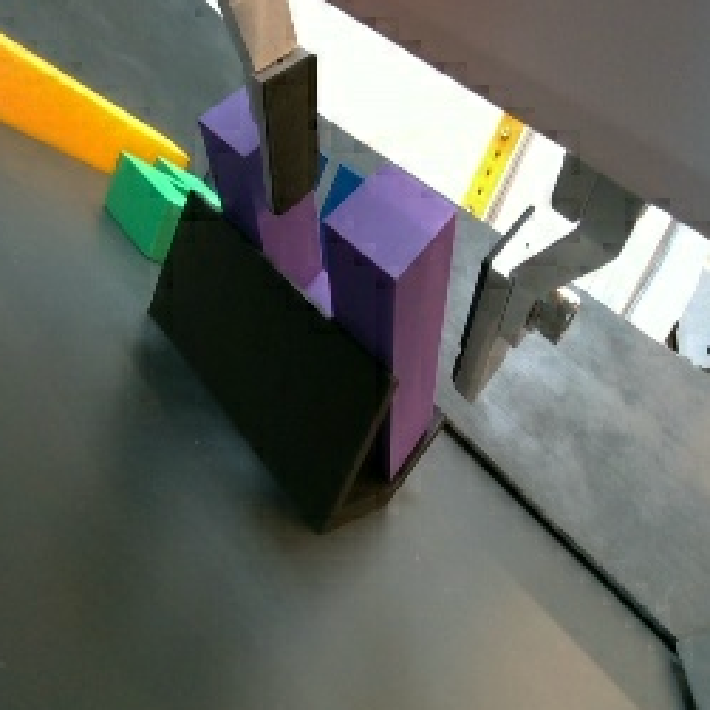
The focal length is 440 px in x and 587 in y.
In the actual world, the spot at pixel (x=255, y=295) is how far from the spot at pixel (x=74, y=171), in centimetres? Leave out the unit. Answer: 22.3
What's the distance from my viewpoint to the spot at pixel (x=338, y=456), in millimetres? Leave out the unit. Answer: 154
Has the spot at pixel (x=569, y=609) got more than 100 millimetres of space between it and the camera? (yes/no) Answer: Yes.
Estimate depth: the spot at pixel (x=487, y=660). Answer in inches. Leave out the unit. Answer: 6.2
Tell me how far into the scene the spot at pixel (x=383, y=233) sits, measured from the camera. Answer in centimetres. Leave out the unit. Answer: 13.4
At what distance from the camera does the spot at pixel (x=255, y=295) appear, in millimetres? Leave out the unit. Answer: 175
